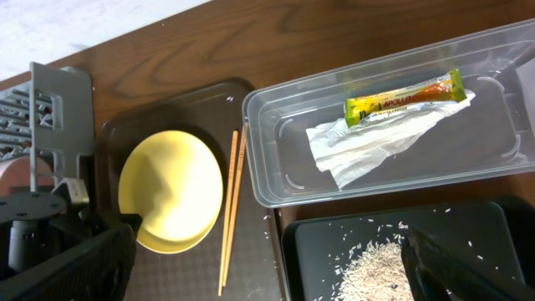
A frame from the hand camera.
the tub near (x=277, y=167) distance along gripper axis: 270 millimeters
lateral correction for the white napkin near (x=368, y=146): right
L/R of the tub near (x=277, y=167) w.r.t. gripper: right
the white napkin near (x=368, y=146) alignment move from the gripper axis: 128 millimeters right; 68 millimeters down
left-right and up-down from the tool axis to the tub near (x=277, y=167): 15 millimeters right; 113 millimeters down
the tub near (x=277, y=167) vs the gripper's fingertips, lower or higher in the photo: higher
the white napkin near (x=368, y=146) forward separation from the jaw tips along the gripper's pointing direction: 242 millimeters
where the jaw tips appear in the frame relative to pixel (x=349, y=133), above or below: below
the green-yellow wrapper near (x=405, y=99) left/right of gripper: right
